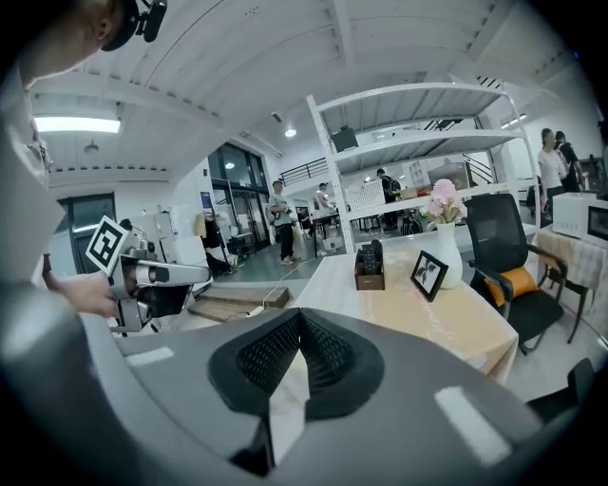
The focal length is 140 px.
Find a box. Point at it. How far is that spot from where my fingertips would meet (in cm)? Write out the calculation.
Where the fingertips would meet: at (292, 305), depth ≈ 10.7 cm
Box: at (370, 274), depth ≈ 47.8 cm
Forward = object depth - fingertip depth = 47.8 - 10.7 = 37.1 cm
Right of the fingertips ≈ 25.3 cm
Down from the fingertips ≈ 7.9 cm
Straight-line distance = sqrt(forward^2 + right^2 + down^2) = sqrt(37.1^2 + 25.3^2 + 7.9^2) = 45.6 cm
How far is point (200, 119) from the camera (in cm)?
136.7
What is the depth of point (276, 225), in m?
2.804
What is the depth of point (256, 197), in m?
5.380
